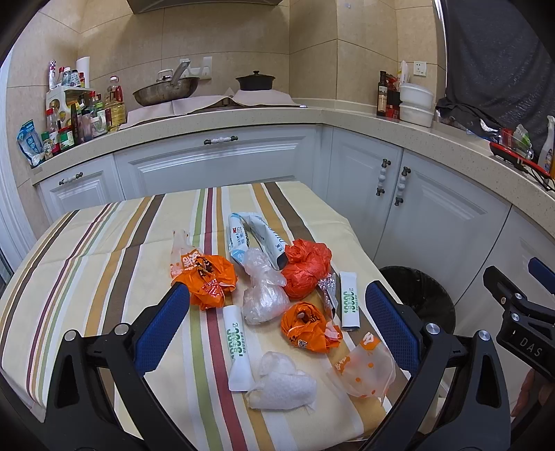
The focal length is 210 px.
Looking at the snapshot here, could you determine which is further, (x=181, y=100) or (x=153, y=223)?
(x=181, y=100)

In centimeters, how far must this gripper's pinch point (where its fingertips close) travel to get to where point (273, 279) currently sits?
7.1

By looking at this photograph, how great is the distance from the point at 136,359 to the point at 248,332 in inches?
6.13

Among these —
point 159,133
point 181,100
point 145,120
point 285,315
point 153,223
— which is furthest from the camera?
point 181,100

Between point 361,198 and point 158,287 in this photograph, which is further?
point 361,198

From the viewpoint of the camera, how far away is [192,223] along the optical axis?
36.9 cm

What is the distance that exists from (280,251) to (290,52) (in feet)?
4.35

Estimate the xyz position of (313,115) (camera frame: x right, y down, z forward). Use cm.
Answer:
(13.5, -41.4, 73.2)

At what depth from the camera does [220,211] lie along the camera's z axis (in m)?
0.40

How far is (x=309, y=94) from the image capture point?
38.49 inches

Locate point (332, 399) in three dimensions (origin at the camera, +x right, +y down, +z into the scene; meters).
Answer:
(0.046, 0.150, 0.133)

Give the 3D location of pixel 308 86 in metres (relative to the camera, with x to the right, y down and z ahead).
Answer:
(0.161, -0.737, 0.973)

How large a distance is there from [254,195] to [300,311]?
1.083 ft

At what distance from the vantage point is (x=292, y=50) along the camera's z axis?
974mm

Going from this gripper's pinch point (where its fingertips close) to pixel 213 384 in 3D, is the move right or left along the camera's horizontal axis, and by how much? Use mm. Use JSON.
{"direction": "left", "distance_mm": 57}

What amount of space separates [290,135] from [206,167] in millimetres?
334

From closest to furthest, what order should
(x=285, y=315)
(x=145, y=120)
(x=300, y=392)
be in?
(x=300, y=392)
(x=285, y=315)
(x=145, y=120)

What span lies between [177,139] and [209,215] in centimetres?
38.9

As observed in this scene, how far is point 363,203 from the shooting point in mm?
695

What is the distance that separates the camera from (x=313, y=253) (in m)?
0.24

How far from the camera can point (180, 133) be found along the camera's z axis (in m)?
0.59

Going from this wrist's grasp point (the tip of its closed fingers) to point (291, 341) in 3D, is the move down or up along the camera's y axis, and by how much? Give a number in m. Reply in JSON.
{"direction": "down", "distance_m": 0.073}

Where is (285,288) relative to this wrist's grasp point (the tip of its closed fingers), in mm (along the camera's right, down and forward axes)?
(8, 33, 87)

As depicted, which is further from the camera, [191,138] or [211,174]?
[211,174]

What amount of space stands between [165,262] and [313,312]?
22.1 centimetres

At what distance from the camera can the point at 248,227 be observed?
1.159 ft

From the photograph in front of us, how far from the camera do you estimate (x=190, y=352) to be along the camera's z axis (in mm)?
171
